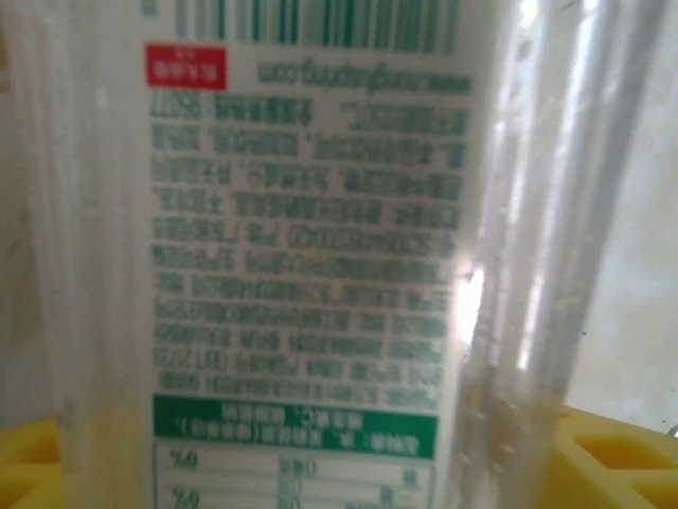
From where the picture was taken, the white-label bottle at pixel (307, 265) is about five centimetres away.
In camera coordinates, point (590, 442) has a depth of seven centimetres.
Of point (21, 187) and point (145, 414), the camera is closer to point (145, 414).
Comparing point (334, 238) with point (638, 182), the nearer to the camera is point (334, 238).
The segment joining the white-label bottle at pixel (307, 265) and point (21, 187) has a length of eight centimetres.
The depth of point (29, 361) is ten centimetres.
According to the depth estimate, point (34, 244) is nine centimetres from the camera.
